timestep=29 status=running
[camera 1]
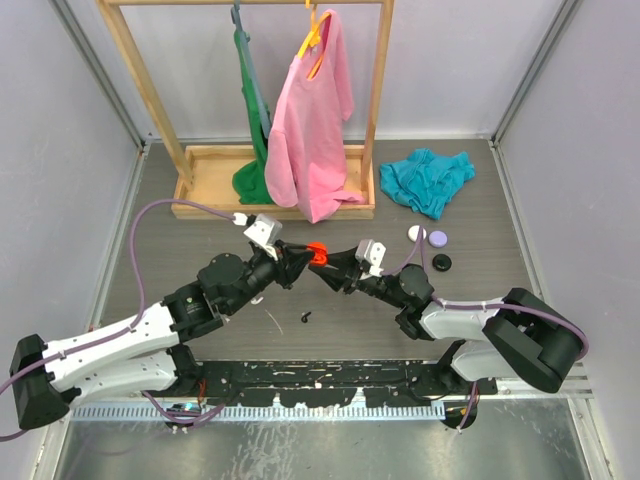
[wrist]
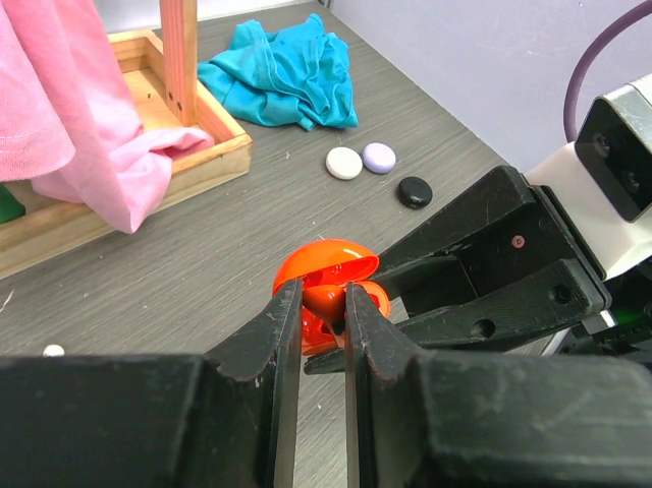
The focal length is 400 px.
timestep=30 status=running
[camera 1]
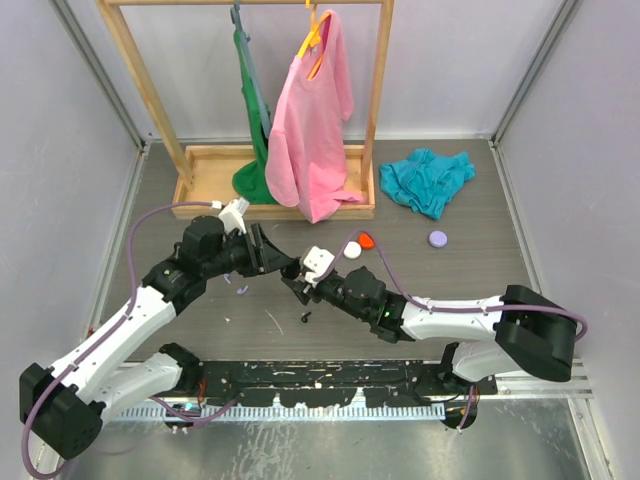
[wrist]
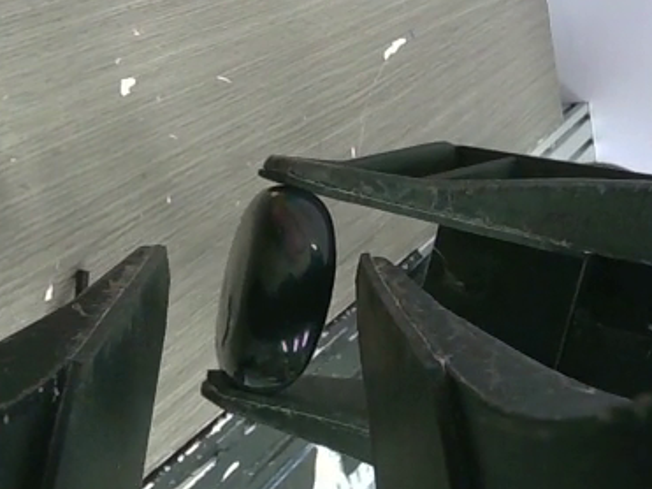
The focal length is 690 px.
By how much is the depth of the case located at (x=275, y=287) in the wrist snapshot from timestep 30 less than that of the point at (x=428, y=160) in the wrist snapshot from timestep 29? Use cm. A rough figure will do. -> 46 cm.
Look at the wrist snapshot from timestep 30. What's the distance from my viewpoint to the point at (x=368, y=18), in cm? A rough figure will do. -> 47 cm.
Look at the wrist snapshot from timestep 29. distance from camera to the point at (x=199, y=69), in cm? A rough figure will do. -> 55 cm.
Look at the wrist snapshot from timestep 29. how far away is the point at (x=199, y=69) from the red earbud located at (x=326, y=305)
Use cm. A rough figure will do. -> 52 cm.
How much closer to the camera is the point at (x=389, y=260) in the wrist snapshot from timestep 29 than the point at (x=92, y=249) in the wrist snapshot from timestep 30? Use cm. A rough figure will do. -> 14 cm.
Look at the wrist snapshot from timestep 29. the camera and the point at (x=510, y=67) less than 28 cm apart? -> Nope.
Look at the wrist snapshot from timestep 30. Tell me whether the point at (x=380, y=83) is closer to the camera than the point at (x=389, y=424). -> Nope.
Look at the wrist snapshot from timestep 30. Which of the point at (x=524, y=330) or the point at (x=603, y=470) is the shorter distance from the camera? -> The point at (x=603, y=470).
